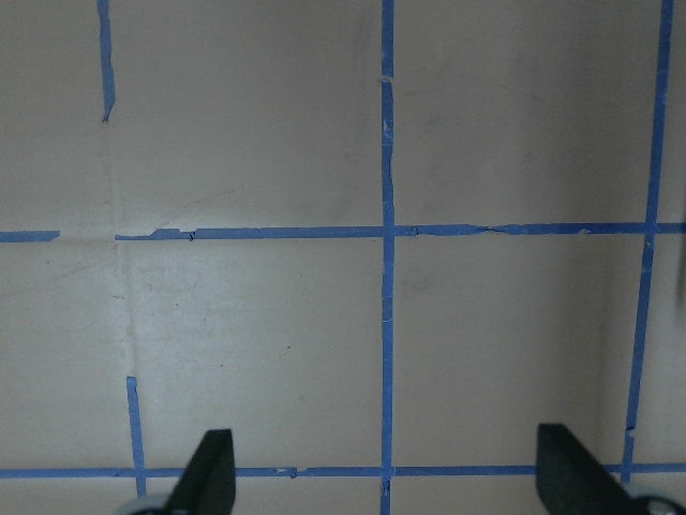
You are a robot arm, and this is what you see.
<question>Please tell me the depth of pixel (89, 196) as seen from the camera.</question>
<answer>17.6 inches</answer>
<question>the depth at pixel (120, 18)?</question>
<answer>16.6 inches</answer>
<question>How far does pixel (89, 196) sit from pixel (364, 483)?</question>
<answer>14.9 inches</answer>
<question>the depth at pixel (177, 465)?</question>
<answer>19.4 inches</answer>
<question>How far is pixel (472, 282) from where the picture was taken?</question>
<answer>18.1 inches</answer>
<question>Distance of pixel (129, 267) from camera < 30 inches?</question>
<answer>yes</answer>
<question>What's the distance to pixel (364, 483) from the camera position?</question>
<answer>19.5 inches</answer>
<question>depth of pixel (54, 371)</question>
<answer>18.8 inches</answer>
